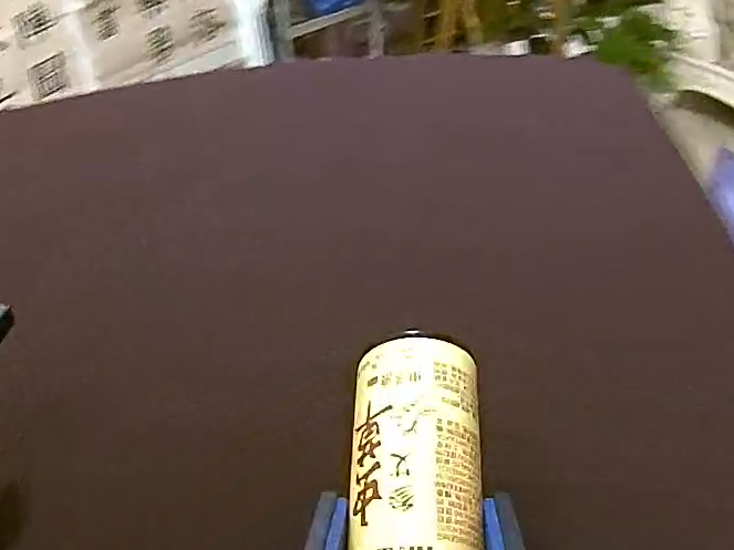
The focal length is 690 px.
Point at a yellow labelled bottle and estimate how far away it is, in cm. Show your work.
Location: (417, 449)
Edge pixels: (348, 529), (482, 529)
Apparent size = 482 - 348 = 134 px
Physical size ~ 2.2 cm
Depth = focal length * physical size / apparent size = 690 * 2.2 / 134 = 11.3 cm
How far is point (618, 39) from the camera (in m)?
1.371
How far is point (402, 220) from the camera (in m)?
0.261
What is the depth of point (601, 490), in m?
0.171
